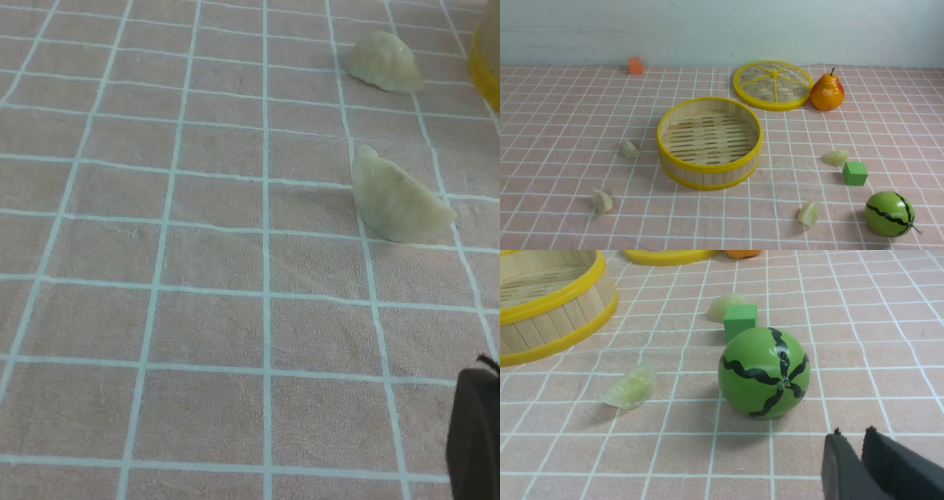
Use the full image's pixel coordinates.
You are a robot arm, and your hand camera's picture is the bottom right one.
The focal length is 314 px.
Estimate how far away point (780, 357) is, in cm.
23.5
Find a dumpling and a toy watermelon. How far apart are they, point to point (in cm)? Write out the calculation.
Dumpling: pixel (630, 386), depth ≈ 30.8 cm
Toy watermelon: pixel (763, 372), depth ≈ 23.3 cm
Difference in the image plane ≈ 12.1 cm
Depth difference = 30.8 - 23.3 = 7.5 cm
Straight-line distance = √(difference in the image plane² + depth difference²) = √(12.1² + 7.5²) = 14.2 cm
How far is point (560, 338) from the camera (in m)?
0.386
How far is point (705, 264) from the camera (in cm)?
53.2
